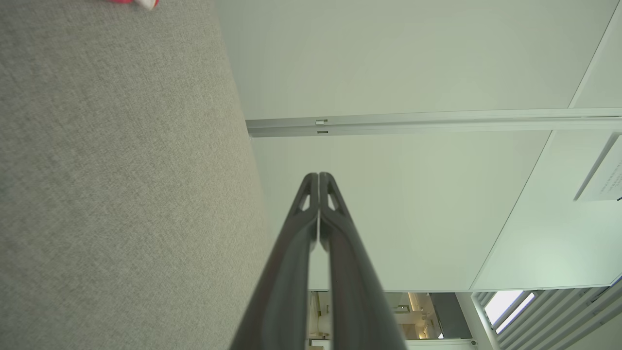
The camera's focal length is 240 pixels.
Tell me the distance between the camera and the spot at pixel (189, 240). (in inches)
9.2 inches
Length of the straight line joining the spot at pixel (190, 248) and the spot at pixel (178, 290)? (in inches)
1.5 inches
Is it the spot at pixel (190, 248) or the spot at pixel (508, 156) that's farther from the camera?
The spot at pixel (508, 156)
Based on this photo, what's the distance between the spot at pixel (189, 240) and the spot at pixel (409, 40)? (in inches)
25.6 inches
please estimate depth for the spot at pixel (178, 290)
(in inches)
8.5 inches
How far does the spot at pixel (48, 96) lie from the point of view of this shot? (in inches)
4.6 inches
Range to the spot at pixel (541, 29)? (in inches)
20.6 inches
